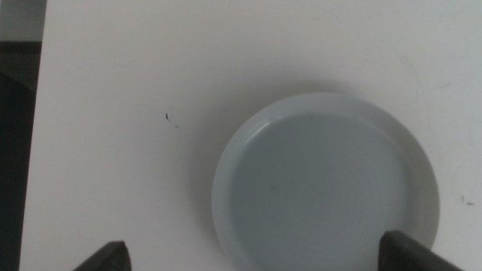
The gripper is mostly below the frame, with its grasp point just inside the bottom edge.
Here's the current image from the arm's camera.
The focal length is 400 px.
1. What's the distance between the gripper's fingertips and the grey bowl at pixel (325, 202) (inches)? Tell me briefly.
approx 8.9 in
